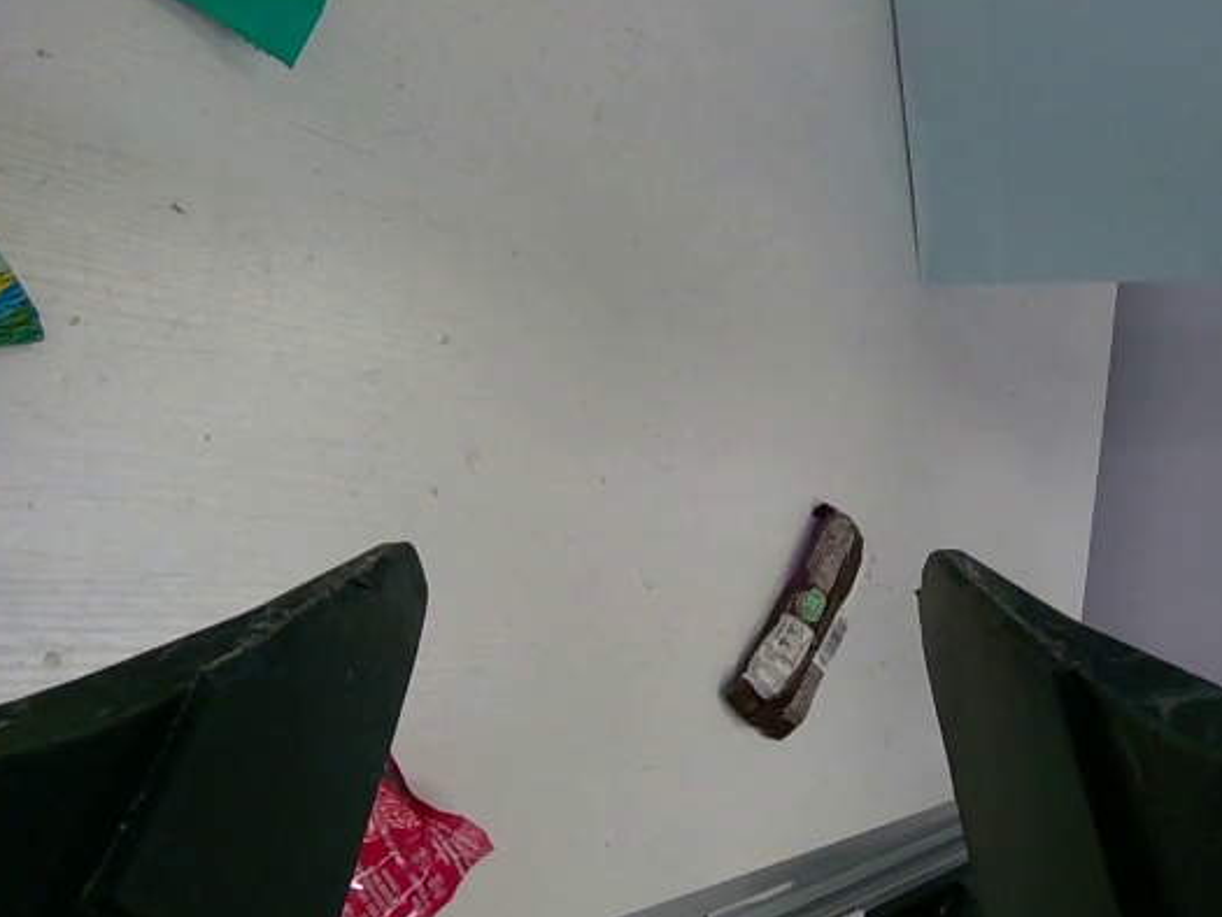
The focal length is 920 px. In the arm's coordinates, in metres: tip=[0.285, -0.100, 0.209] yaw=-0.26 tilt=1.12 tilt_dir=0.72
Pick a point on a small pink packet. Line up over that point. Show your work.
Small pink packet: pixel (420, 850)
Where the gripper would land: (208, 501)
Gap right in the image: about 0.056 m
Gap up in the image: about -0.122 m
Image right, in the arm's axes = (cos(yaw), sin(yaw)) = (cos(-0.26), sin(-0.26)) = (0.966, -0.257)
Image up, in the arm's axes = (-sin(yaw), cos(yaw)) = (0.257, 0.966)
Move = gap right * image right + gap up * image up = 0.056 * (0.966, -0.257) + (-0.122) * (0.257, 0.966) = (0.023, -0.132) m
Target = tip + move = (0.285, -0.100) + (0.023, -0.132) = (0.308, -0.232) m
Distance to move = sqrt(0.023^2 + (-0.132)^2) = 0.134 m
Lined up before moving (within 0.02 m)? 0.134 >= 0.02, so no
